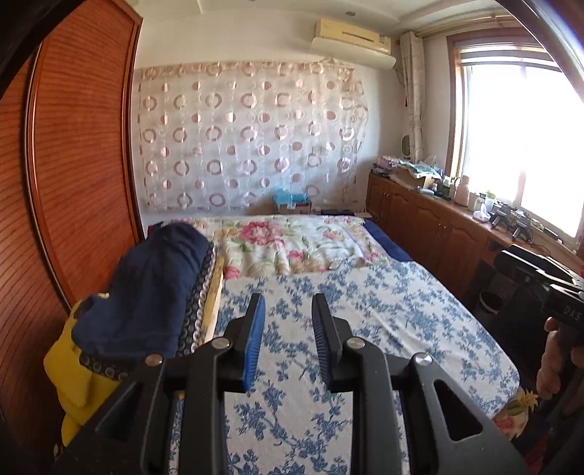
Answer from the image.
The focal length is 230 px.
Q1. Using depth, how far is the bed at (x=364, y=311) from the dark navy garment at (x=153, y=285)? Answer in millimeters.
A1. 371 mm.

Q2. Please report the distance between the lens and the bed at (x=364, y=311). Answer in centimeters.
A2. 40.2 cm.

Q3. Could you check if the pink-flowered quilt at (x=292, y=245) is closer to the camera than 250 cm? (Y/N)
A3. Y.

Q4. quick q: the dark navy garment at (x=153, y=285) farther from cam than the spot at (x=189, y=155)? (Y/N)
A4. N.

